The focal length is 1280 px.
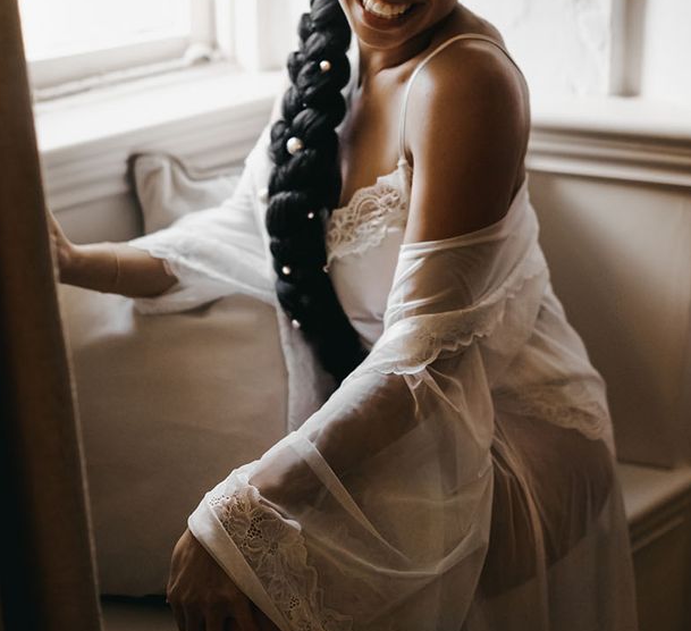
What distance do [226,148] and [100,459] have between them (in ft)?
2.04

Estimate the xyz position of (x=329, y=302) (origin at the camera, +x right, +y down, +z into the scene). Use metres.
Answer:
(-0.02, -0.02, 1.68)

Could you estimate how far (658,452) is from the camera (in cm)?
202

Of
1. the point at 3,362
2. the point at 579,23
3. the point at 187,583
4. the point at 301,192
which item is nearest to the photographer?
the point at 3,362

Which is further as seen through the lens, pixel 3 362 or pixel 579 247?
pixel 579 247

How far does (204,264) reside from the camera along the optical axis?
5.87ft

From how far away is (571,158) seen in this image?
1.96m

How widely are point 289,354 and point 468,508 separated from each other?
1.32 feet

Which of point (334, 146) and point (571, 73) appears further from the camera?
point (571, 73)

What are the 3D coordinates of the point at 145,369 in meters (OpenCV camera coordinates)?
(-0.27, 0.07, 1.73)

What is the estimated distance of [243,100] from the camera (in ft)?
6.93

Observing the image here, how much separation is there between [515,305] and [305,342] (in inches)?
12.0

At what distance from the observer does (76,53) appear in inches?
85.0

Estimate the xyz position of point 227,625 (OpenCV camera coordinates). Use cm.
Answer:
(-13, 33, 137)

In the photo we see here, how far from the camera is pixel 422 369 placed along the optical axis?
1.44 metres

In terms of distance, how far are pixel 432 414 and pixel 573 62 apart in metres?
0.79

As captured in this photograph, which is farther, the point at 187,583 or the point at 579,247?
the point at 579,247

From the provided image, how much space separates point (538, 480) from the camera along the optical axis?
1591mm

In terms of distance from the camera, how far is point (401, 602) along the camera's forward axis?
1396mm

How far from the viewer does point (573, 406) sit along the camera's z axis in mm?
1671

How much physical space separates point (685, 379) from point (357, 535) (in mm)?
778

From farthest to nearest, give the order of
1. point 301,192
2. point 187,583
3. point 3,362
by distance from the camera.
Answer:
point 301,192 → point 187,583 → point 3,362

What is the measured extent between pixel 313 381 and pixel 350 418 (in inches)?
13.5
